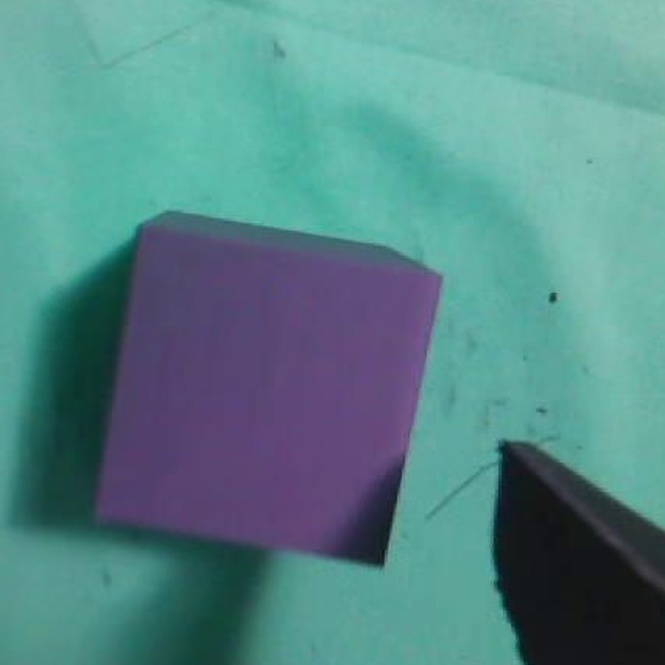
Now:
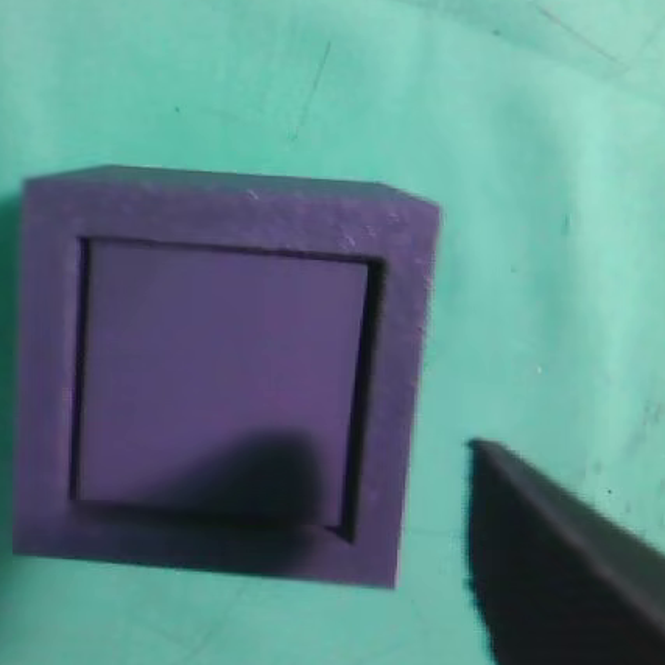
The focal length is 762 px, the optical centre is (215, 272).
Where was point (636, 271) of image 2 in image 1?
[70, 159]
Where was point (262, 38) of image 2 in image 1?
out of view
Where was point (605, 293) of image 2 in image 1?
[44, 190]
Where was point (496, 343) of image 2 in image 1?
out of view
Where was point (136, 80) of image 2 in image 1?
out of view
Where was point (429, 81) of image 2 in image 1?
out of view
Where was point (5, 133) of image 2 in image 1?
out of view
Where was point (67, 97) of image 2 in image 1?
out of view
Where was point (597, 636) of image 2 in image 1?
on the gripper
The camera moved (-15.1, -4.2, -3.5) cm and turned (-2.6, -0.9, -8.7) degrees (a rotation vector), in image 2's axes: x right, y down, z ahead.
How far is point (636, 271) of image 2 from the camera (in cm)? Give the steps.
Match in image 1: (70, 159)
Lens distortion: small
With the camera's turn undone = (70, 159) rotated by (2.6, 0.9, 8.7) degrees = (103, 104)
Shift in x = 103 - 636 = -533 px
Pixels from centre = 103 - 215 = -112 px
Depth = (focal length * move right - pixels from centre * move ahead) / shift = (762 * (-15.1) - (-112) * (-3.5)) / (-533) = (-11506.2 - 392) / (-533) = -11898.2 / (-533) = 22.3 cm
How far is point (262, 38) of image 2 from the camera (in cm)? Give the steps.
Match in image 1: out of view, so can't triangulate
Depth by eye: about 22.1 cm
